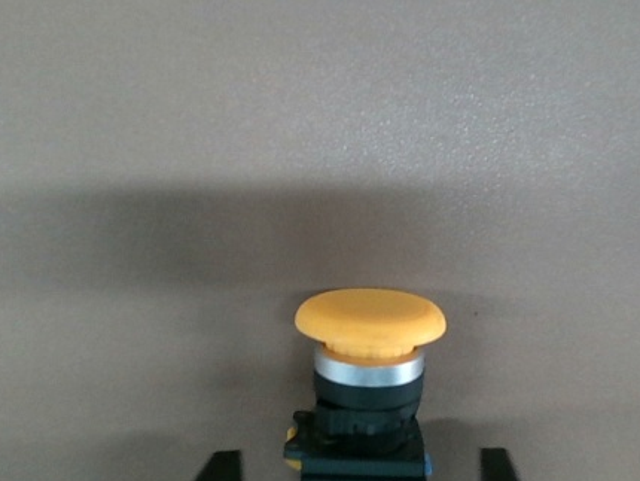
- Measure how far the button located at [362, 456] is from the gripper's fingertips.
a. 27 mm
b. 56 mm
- a
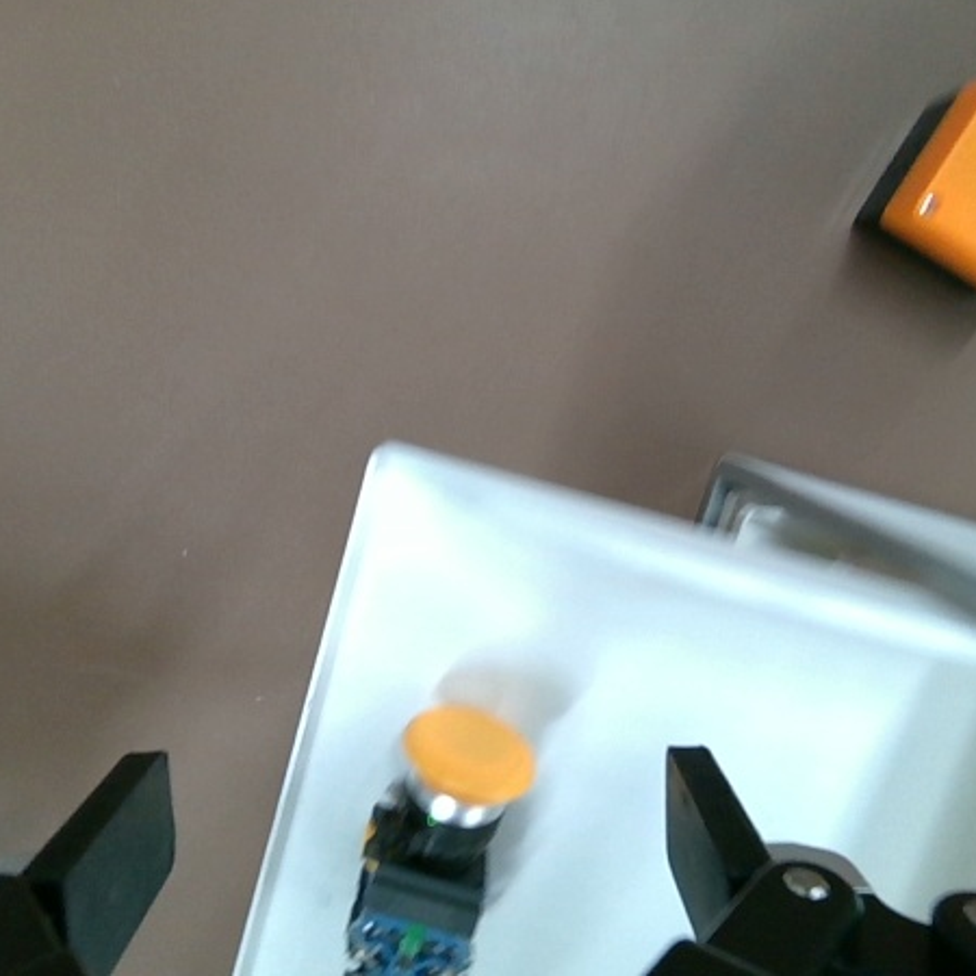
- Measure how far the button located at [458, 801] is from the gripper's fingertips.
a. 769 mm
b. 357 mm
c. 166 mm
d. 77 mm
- d
